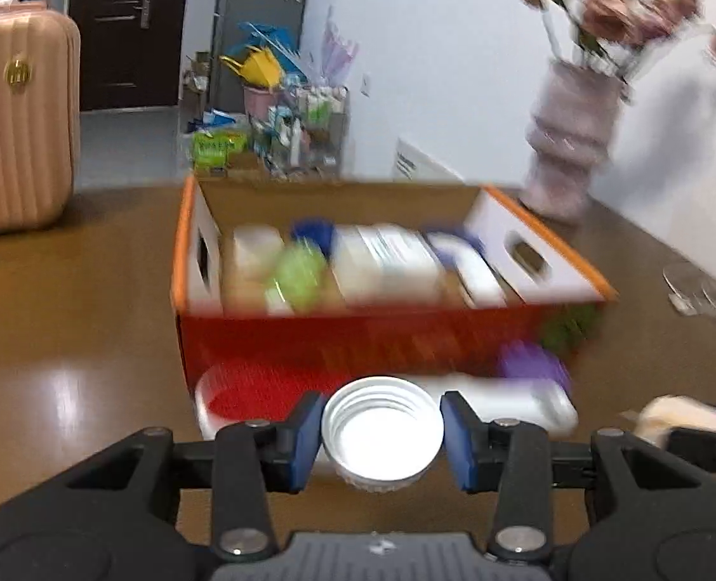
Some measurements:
Report the depth value at point (x=427, y=179).
=> 4.8 feet.
Between point (x=492, y=483) and point (x=310, y=153), which is at greater depth?
=> Point (x=310, y=153).
From the camera's point of view, which is nearer: point (x=632, y=156) or point (x=483, y=365)?
=> Point (x=483, y=365).
